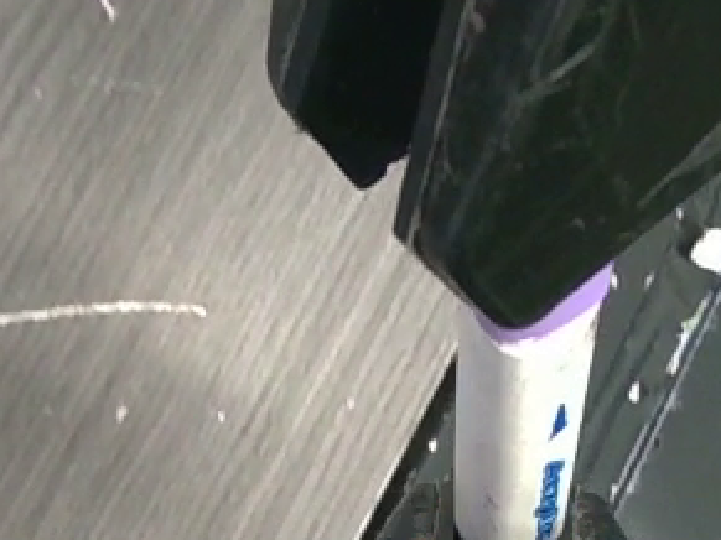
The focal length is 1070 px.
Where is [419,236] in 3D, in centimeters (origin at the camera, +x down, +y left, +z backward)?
(-0.2, -0.4, -6.7)

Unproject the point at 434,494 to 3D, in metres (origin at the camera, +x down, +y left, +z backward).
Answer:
(0.028, -0.009, -0.133)

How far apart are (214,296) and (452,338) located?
63 mm

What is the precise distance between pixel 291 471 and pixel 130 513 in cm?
4.0

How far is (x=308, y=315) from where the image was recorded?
0.272m

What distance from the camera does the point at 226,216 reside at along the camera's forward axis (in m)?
0.266

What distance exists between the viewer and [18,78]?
0.252 m

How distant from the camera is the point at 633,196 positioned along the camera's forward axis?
65 mm

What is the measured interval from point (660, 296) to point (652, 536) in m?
0.070

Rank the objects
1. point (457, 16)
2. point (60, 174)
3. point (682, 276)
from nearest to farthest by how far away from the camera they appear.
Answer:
1. point (457, 16)
2. point (60, 174)
3. point (682, 276)

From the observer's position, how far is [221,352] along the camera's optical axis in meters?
0.266

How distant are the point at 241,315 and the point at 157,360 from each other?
0.022 meters

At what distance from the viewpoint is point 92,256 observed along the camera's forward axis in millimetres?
257

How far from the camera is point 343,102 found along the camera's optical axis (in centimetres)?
7.5

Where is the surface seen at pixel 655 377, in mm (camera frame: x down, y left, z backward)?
(31, -86, -302)

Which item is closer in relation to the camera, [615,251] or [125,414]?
[615,251]

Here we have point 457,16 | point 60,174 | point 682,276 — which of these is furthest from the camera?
point 682,276

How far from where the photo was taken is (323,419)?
273mm

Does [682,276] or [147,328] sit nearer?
[147,328]

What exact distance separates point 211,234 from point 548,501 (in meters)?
0.166

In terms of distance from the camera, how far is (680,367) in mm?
304

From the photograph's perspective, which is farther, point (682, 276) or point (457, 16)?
point (682, 276)
